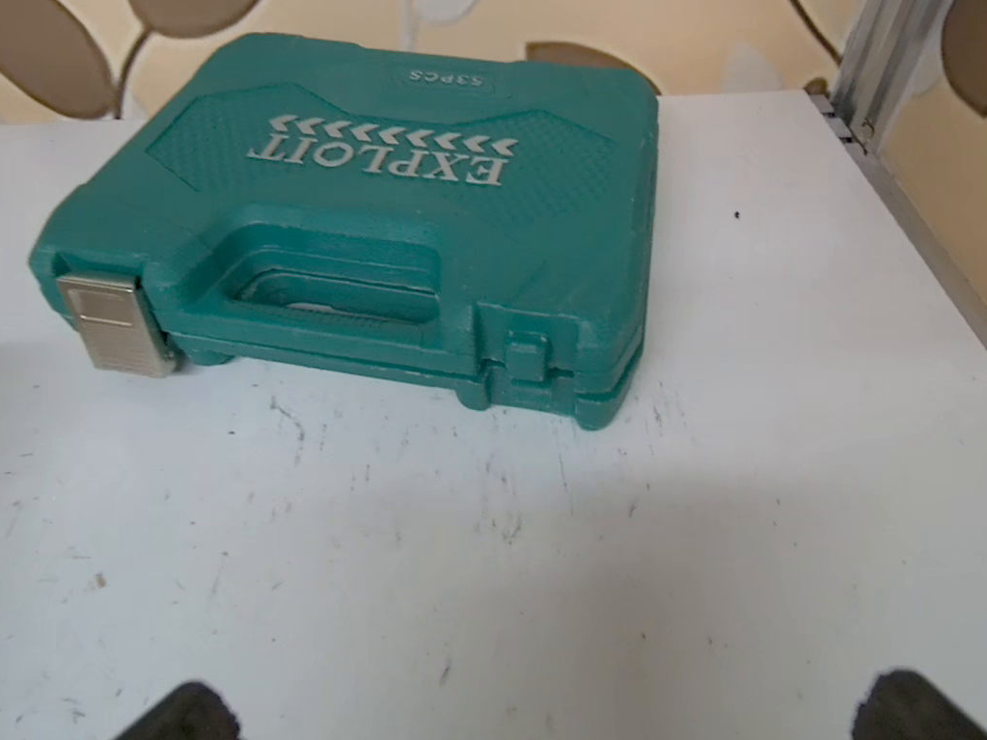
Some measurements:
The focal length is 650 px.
the green tool case width: 241 mm
depth to the green tool case: 262 mm
